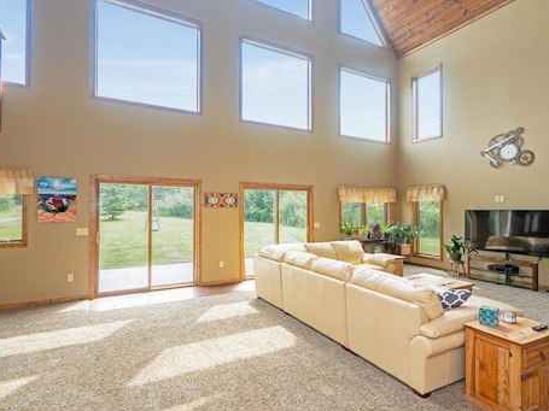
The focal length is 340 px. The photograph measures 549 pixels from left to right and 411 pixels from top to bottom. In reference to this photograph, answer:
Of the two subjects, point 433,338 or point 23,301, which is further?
point 23,301

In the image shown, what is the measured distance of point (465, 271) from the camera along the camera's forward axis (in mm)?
7771

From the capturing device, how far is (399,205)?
960 centimetres

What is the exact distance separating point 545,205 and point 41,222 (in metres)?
9.17

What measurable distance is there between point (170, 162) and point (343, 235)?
179 inches

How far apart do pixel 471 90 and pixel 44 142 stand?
8852 mm

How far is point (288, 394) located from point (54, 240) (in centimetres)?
479

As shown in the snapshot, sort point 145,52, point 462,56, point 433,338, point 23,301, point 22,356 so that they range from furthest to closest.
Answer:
point 462,56
point 145,52
point 23,301
point 22,356
point 433,338

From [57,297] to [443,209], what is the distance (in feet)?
27.7

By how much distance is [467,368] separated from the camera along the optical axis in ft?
8.85

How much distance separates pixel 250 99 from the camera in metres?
7.52

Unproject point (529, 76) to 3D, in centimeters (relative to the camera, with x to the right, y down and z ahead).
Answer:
(520, -264, 677)

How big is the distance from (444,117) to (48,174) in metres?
8.65

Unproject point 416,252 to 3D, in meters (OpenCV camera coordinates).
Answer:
(3.90, 1.28, 9.19)

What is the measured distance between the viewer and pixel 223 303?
217 inches

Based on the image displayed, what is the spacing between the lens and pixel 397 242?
8577mm

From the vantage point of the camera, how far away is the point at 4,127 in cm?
528

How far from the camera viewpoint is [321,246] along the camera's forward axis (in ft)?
20.2

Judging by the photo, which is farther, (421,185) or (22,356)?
(421,185)

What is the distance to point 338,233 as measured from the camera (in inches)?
337

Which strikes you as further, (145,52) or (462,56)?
(462,56)

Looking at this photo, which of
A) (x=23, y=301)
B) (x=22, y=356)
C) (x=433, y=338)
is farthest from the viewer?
(x=23, y=301)

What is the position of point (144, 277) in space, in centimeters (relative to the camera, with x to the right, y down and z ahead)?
(-243, 135, 635)
